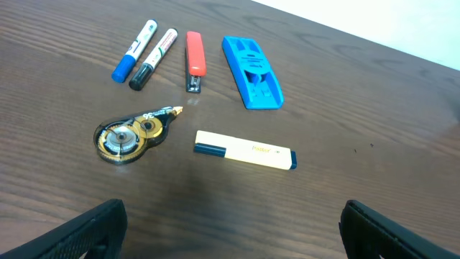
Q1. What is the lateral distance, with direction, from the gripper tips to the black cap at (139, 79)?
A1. Left: 4.3 in

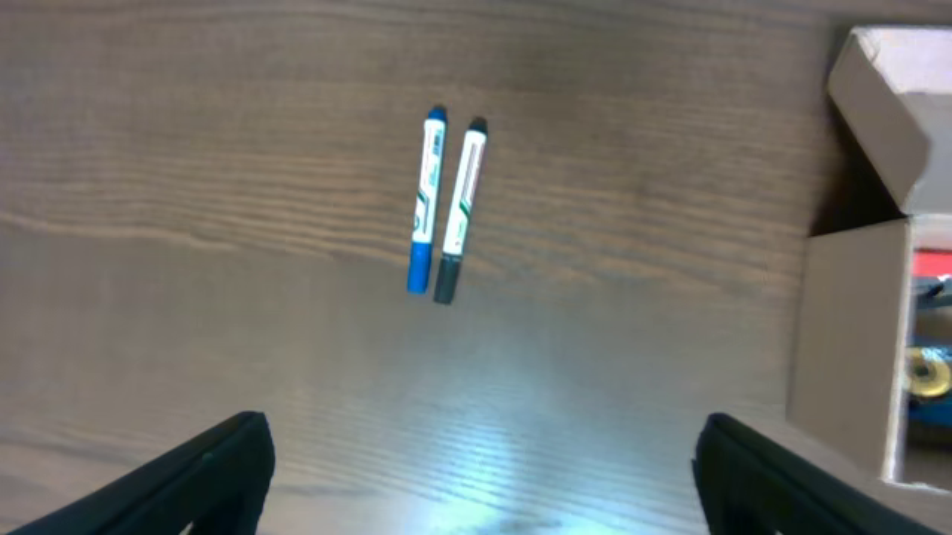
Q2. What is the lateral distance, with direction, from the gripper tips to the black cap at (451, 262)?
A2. Left: 0.8 in

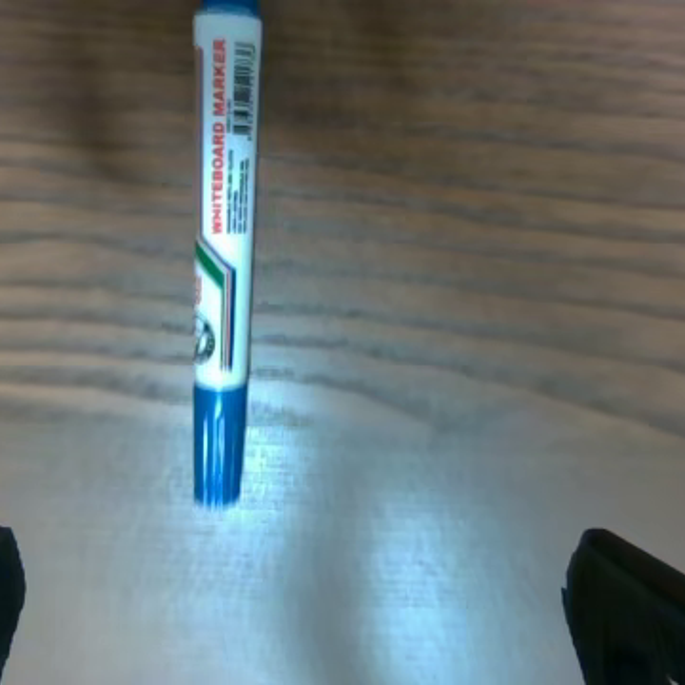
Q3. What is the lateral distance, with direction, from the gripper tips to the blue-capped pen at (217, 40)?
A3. Left: 0.6 in

